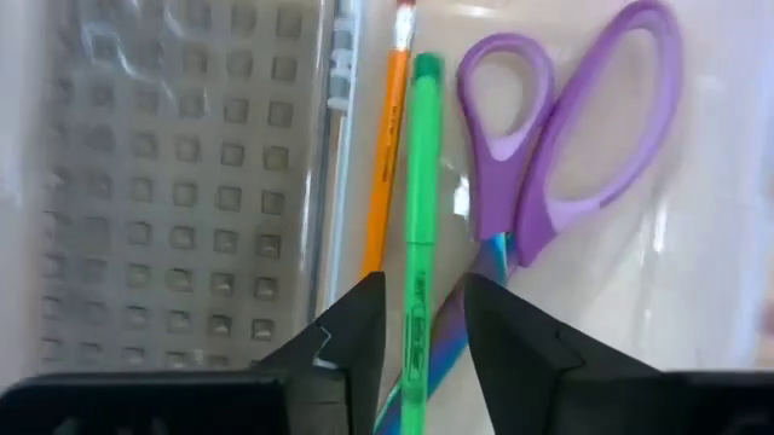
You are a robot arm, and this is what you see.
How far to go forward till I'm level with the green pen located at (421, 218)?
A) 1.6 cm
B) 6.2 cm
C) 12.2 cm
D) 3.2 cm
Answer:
D
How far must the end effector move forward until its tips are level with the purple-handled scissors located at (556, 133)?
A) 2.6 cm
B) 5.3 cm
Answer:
B
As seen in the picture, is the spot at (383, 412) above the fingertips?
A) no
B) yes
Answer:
A
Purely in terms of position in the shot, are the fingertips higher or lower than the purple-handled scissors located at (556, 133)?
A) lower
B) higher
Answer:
A
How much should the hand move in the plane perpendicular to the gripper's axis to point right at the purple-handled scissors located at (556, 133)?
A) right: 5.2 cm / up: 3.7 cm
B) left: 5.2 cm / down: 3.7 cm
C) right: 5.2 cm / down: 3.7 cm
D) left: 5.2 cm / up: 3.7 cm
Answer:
A
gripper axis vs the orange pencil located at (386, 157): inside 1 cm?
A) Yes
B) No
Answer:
B
